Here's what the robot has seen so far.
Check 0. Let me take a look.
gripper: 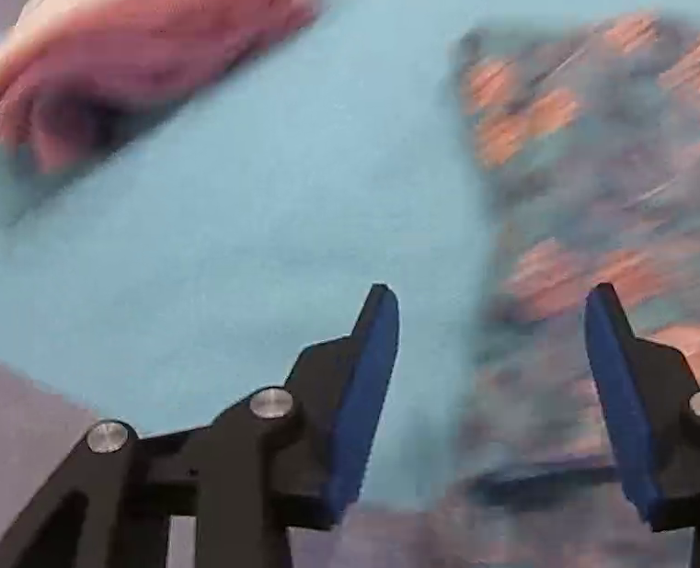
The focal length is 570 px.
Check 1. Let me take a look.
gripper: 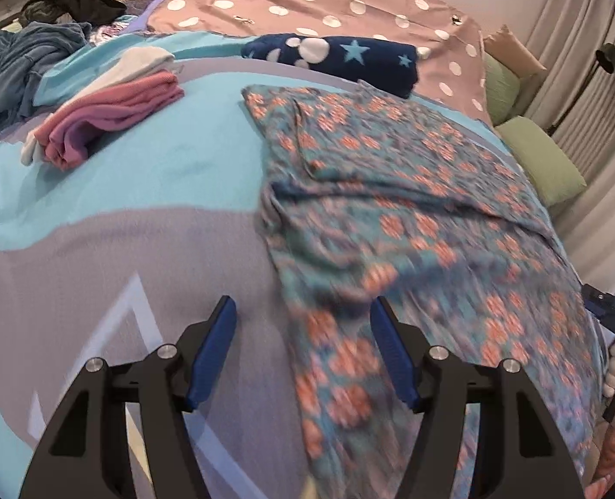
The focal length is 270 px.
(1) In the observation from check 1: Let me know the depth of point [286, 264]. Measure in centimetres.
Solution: 13.1 cm.
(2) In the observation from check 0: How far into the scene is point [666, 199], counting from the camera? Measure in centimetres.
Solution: 15.1 cm.
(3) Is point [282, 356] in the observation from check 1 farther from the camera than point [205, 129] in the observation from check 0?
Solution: Nope.
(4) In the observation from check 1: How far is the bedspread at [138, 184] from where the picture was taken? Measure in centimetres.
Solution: 15.9 cm.
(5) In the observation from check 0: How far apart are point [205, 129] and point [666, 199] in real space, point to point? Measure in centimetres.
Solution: 17.7 cm.
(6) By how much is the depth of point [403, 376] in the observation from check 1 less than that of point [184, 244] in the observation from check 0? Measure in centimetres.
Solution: 11.6 cm.
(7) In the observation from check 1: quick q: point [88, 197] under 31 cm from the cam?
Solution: Yep.
